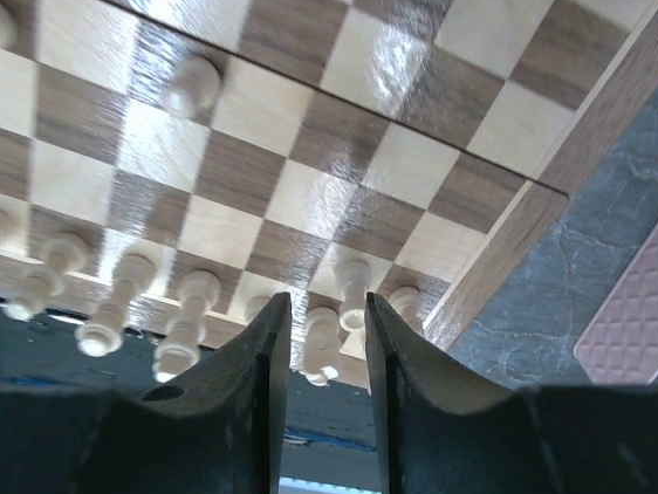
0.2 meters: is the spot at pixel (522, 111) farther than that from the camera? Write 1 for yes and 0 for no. 0
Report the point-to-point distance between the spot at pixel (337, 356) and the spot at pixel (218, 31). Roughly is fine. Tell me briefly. Best guess: 0.13 meters.
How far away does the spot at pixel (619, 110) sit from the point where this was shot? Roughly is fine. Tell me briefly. 0.17 meters from the camera.
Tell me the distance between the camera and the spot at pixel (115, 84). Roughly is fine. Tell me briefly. Somewhere near 0.16 meters.
